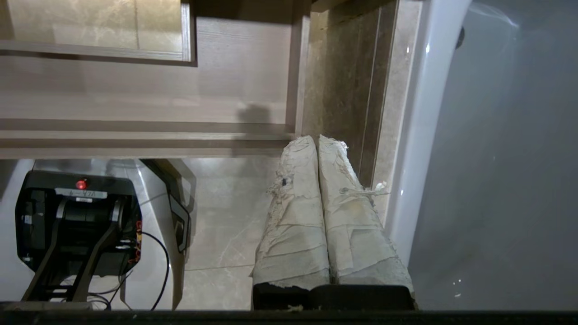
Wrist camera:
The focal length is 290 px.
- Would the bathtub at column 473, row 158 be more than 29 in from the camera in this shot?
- yes
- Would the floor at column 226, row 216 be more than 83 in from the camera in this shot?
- no
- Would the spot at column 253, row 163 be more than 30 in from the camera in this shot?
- yes
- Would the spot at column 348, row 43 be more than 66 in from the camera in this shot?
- no
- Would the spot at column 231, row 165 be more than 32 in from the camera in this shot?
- yes
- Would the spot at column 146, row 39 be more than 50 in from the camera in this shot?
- no
